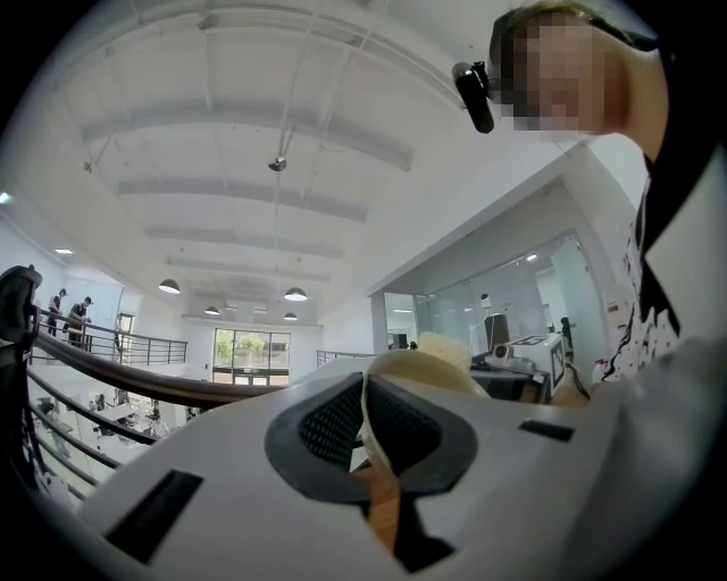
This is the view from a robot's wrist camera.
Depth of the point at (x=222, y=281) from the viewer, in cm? The point at (x=222, y=281) sits about 516.0 centimetres away.
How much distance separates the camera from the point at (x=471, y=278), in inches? 132.3 inches from the camera.
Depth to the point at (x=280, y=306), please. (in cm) I'd say 629.3 centimetres.
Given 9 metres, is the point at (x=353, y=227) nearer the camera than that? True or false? true
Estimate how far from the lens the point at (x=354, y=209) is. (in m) 3.408 metres from the camera.
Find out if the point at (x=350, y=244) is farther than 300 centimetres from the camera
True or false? true
